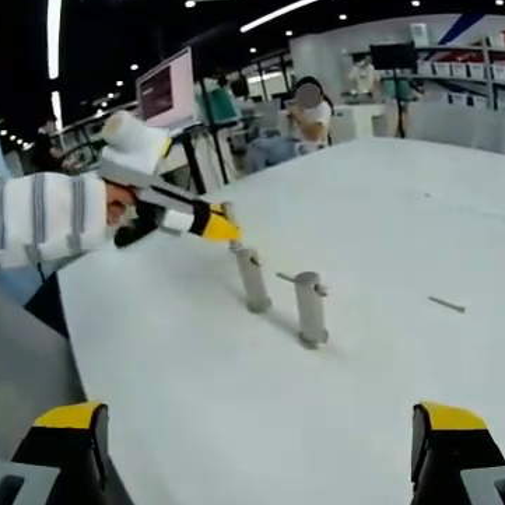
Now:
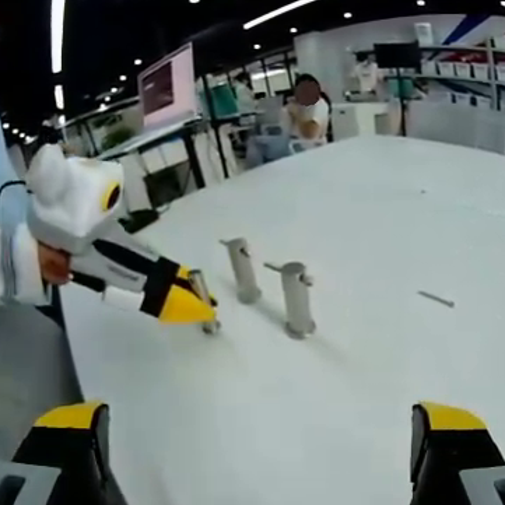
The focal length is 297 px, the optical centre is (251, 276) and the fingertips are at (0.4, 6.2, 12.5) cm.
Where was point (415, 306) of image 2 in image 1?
[423, 312]
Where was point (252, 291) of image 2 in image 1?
[262, 300]
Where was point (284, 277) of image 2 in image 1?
[298, 287]
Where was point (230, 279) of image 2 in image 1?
[238, 288]
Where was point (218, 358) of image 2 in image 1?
[227, 366]
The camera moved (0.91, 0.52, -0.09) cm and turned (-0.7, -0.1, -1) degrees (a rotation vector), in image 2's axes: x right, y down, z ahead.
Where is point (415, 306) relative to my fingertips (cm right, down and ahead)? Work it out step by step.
Same point in image 1: (423, 312)
Lens distortion: too large to triangulate
Estimated depth ≈ 24.6 cm
Right of the camera ≈ 15.3 cm
Down from the camera ≈ 2.8 cm
Offset = (right, down, depth) - fingertips = (15.3, 2.8, 24.6) - (0.4, 6.2, 12.5) = (14.9, -3.4, 12.1) cm
Between the fingers? no
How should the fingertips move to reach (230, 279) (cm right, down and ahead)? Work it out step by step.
Same point in image 1: (238, 288)
Lens distortion: small
Corrected for the turn = (238, 288) rotated by (0.7, 0.1, 1) degrees = (238, 284)
Shift in x = 238 - 230 = 8 px, too small to triangulate
Estimated depth ≈ 34.9 cm
Right of the camera = (x - centre x) * depth / focal length = (230 - 251) * 34.9 / 297 = -2.5 cm
Down from the camera = (y - centre y) * depth / focal length = (279 - 276) * 34.9 / 297 = 0.4 cm
Offset = (right, down, depth) - fingertips = (-2.5, 0.4, 34.9) - (0.4, 6.2, 12.5) = (-2.9, -5.8, 22.4) cm
Between the fingers? no
